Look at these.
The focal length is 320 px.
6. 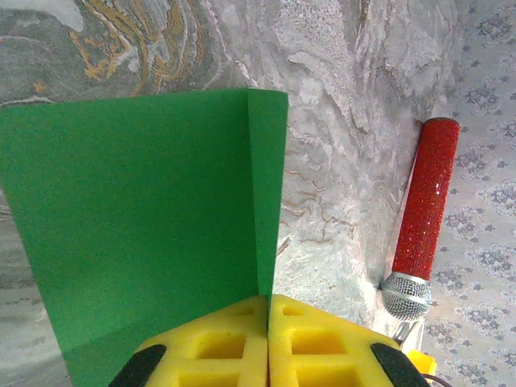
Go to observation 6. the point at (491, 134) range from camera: 549 millimetres
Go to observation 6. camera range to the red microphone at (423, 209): 343 millimetres
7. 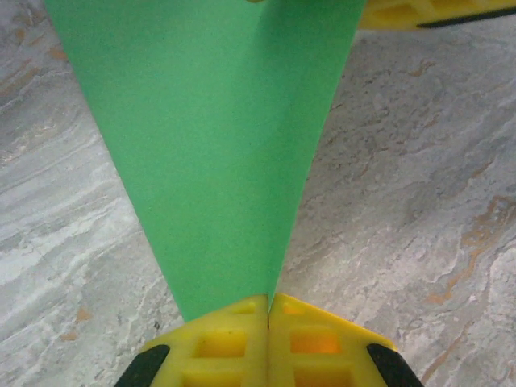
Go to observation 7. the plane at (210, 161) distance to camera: 107 millimetres
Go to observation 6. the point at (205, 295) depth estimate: 130 millimetres
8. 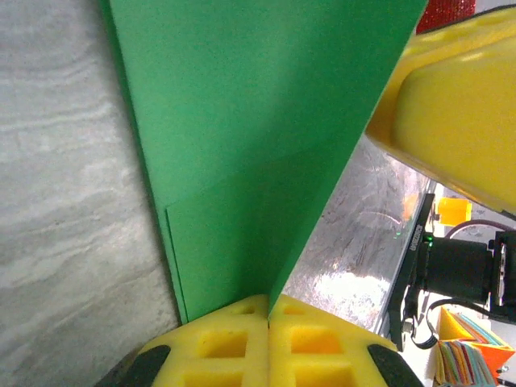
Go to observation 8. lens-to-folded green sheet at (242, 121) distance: 79 millimetres
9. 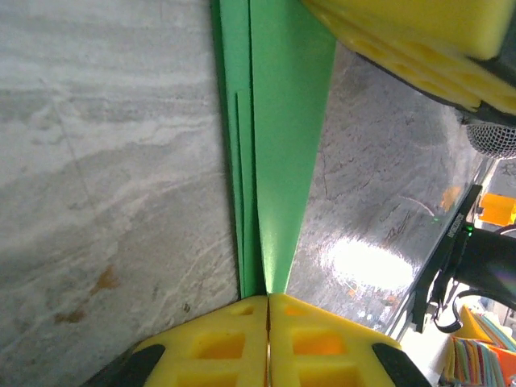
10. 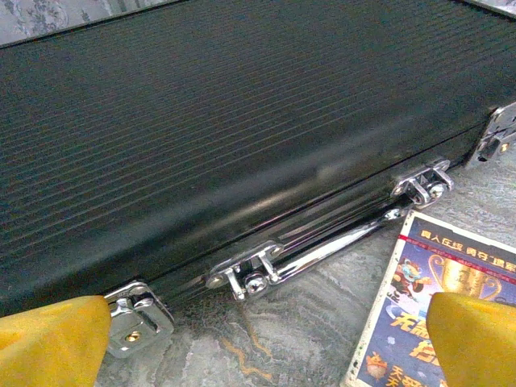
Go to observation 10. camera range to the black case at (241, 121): 136 millimetres
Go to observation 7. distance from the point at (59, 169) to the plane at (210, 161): 49 millimetres
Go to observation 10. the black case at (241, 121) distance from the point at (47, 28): 284 millimetres
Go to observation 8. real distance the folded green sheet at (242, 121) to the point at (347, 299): 141 millimetres
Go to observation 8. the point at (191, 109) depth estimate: 69 millimetres
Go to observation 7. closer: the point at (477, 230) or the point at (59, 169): the point at (59, 169)
